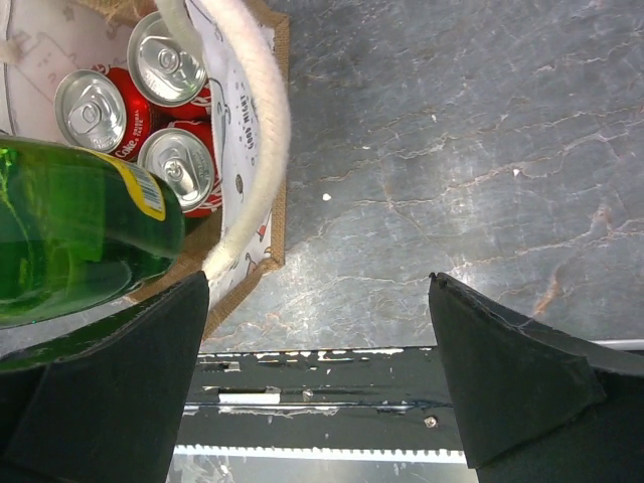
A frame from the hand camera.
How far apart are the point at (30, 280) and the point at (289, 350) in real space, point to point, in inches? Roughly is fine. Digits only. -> 11
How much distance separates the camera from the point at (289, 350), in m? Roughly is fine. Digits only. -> 0.40
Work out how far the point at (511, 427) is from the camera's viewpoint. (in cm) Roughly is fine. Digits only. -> 9
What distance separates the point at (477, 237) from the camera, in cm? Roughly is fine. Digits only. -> 34
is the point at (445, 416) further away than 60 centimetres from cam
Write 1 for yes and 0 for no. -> 0
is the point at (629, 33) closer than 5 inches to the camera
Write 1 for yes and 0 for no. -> 0
